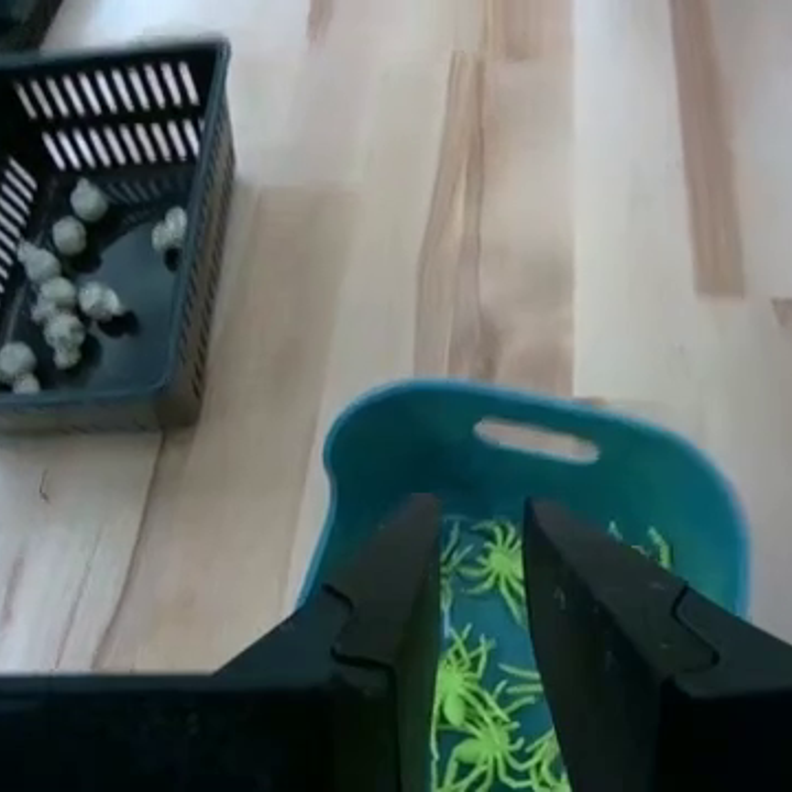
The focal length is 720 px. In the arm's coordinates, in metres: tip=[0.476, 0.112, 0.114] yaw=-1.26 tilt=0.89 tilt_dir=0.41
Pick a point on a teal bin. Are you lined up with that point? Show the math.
Teal bin: pixel (368, 452)
Spot straight below the gripper: (499, 660)
Error right in the image ≈ -0.032 m
Error up in the image ≈ 0.048 m
Image right, in the arm's axes = (cos(yaw), sin(yaw)) = (cos(-1.26), sin(-1.26)) = (0.306, -0.952)
Image up, in the arm's axes = (-sin(yaw), cos(yaw)) = (0.952, 0.306)
Move = error right × image right + error up × image up = -0.032 × (0.306, -0.952) + 0.048 × (0.952, 0.306) = (0.036, 0.045) m
Goal = tip + move = (0.476, 0.112) + (0.036, 0.045) = (0.512, 0.157) m
Distance to move = √(0.036² + 0.045²) = 0.058 m
Lined up (within 0.02 m)? 0.058 ≥ 0.02, so no
